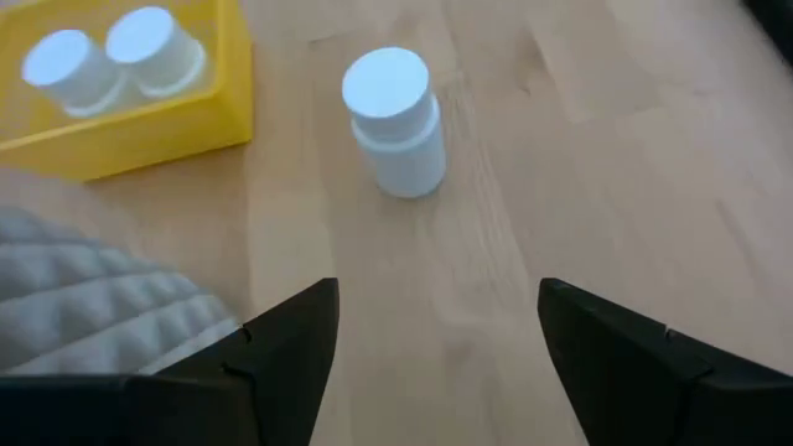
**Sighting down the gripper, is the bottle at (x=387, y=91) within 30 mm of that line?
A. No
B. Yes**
A

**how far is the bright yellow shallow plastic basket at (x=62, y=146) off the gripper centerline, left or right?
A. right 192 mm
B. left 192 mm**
B

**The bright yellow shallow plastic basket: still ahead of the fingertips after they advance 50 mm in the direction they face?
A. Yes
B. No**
A

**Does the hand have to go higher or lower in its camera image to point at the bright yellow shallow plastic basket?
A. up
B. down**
A

